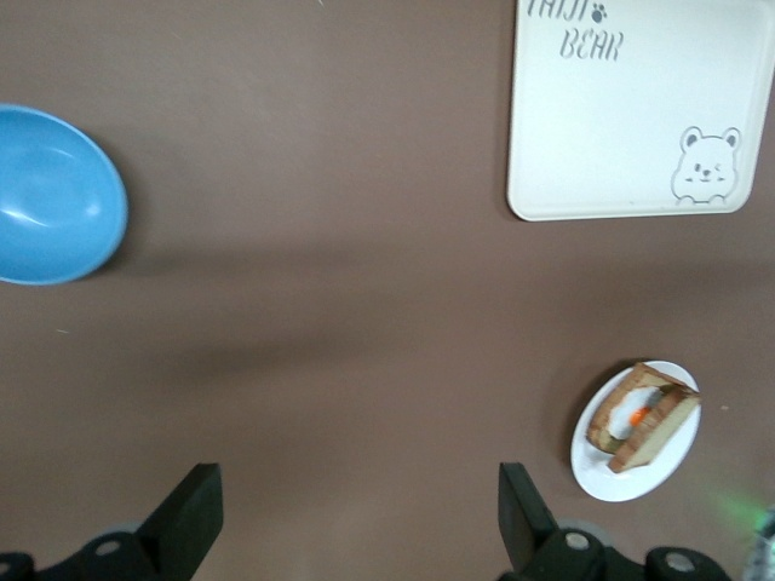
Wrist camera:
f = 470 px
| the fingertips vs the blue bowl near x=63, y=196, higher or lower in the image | lower |
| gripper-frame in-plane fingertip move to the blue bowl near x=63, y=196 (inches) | left by 10.6 and up by 5.0 |
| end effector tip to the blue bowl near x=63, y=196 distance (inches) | 15.0 |
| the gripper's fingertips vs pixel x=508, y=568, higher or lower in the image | higher |
